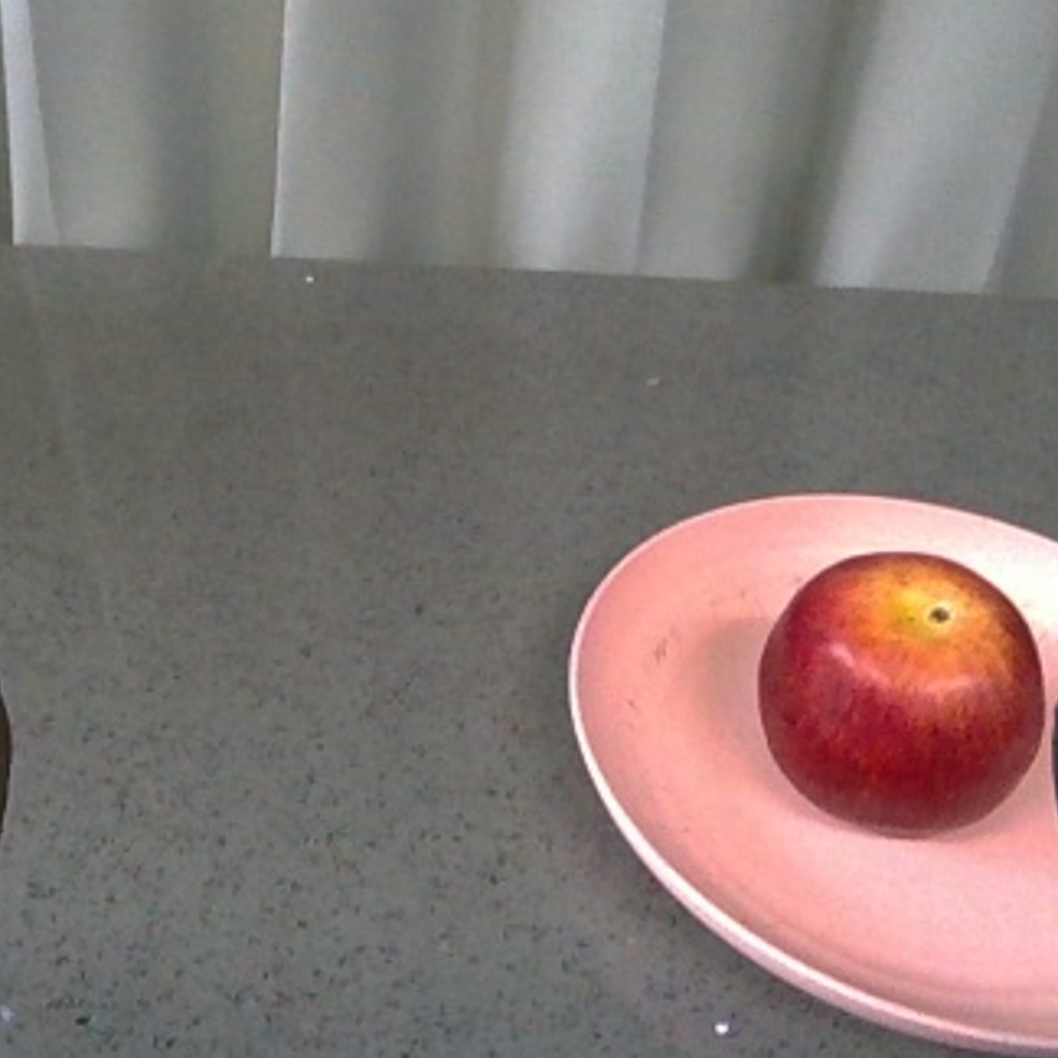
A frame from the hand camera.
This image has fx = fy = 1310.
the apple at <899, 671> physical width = 77 millimeters.
